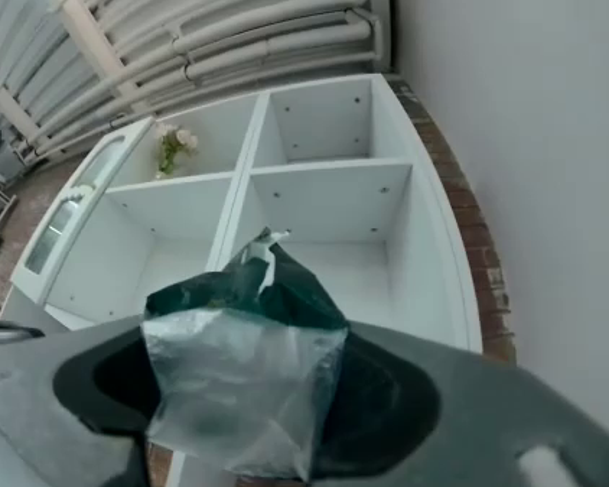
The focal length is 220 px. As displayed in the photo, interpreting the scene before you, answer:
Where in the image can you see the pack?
(240, 372)

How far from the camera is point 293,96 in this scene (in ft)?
1.69

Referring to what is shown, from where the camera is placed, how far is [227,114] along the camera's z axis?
0.57 m

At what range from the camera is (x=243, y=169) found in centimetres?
36.1

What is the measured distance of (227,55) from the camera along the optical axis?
2.870 ft

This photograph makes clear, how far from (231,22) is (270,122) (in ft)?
2.81

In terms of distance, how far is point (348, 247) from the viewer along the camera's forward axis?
546 mm

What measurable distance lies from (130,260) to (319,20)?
1624 mm

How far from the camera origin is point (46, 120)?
4.215ft

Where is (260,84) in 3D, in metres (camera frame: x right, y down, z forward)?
(-0.230, -0.985, 1.118)

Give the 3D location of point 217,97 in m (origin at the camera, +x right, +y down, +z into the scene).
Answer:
(-0.547, -0.974, 1.165)

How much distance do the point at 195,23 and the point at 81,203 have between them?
5.102ft

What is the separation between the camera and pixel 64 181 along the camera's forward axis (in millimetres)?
1215

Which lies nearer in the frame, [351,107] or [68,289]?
[68,289]

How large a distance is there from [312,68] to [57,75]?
2.71 metres

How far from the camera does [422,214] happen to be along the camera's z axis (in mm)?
329

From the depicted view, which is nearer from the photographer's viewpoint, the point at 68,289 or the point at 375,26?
the point at 68,289
